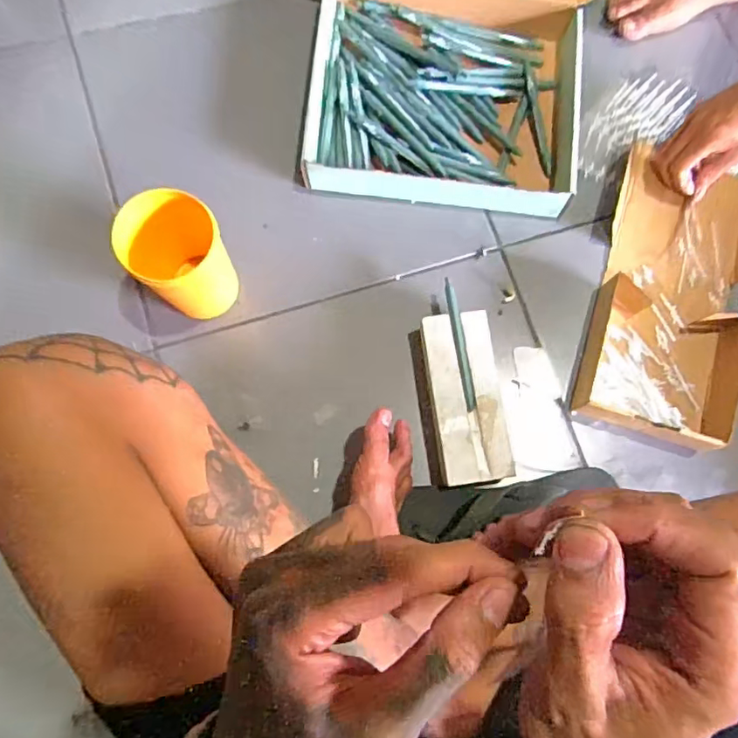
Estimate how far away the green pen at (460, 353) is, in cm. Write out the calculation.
Opposite edges: (447, 279), (473, 411)
Physical size across the line of sight ≈ 14.3 cm
Apparent size = √((473 − 447)² + (411 − 279)²) = 135 px
Focal length ≈ 550 px
Distance = focal length × physical size / apparent size = 550 × 14.3 / 135 = 58.3 cm
